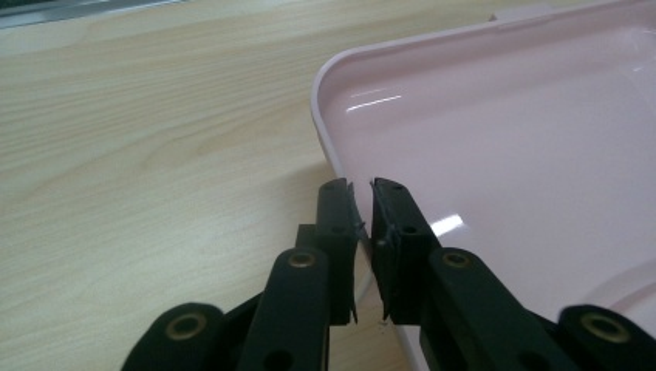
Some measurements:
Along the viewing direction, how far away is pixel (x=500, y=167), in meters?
about 0.181 meters
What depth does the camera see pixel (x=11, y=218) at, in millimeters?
about 188 millimeters
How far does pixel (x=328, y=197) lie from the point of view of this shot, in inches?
about 4.0 inches
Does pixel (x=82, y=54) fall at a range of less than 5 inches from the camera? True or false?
false
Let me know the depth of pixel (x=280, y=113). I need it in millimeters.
about 231 millimeters
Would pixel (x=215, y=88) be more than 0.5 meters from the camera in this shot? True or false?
false
